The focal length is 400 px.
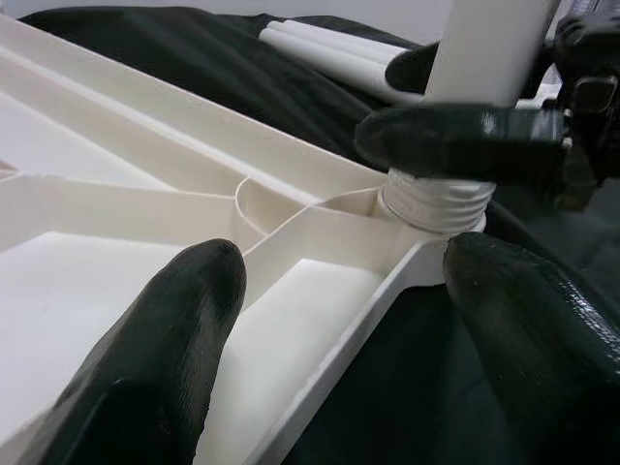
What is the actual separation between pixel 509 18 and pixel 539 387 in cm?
12.1

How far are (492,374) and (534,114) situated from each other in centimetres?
9.2

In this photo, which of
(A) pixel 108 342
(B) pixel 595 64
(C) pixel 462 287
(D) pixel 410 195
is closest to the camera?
(A) pixel 108 342

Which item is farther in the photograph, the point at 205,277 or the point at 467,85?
the point at 467,85

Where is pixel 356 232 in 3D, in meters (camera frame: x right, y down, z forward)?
(0.021, 0.001, 0.191)

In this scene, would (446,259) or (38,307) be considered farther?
(38,307)

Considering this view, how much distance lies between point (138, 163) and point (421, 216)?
0.587 ft

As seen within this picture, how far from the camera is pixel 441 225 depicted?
178 millimetres

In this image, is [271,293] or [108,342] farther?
[271,293]

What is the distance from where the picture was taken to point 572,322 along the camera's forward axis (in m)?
0.06

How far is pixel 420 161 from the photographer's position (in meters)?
0.14

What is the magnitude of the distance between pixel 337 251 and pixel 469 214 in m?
0.06

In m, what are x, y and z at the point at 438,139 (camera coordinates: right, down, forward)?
(0.041, -0.030, 0.129)

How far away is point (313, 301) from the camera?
0.577 ft

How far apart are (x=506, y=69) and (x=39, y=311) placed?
0.637 feet

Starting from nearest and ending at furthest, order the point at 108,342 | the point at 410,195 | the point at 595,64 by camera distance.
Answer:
the point at 108,342
the point at 595,64
the point at 410,195

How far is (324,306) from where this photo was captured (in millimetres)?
174

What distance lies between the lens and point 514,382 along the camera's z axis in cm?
6.9

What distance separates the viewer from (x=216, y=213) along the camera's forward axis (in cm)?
19.0

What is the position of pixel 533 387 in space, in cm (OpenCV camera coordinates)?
(3.6, 2.6, 6.5)

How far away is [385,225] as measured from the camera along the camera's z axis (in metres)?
0.19

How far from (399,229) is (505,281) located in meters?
0.11

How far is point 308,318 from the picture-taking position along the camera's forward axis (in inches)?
6.57
